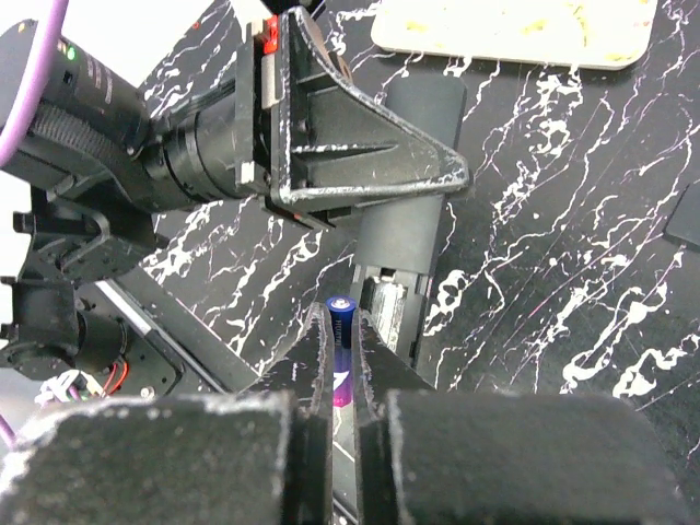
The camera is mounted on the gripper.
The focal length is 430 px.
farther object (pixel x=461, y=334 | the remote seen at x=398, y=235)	Pixel x=461, y=334.
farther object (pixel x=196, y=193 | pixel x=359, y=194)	Pixel x=196, y=193.
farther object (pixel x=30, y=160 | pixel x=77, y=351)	Pixel x=77, y=351.
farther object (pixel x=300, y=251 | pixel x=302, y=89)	Pixel x=300, y=251.
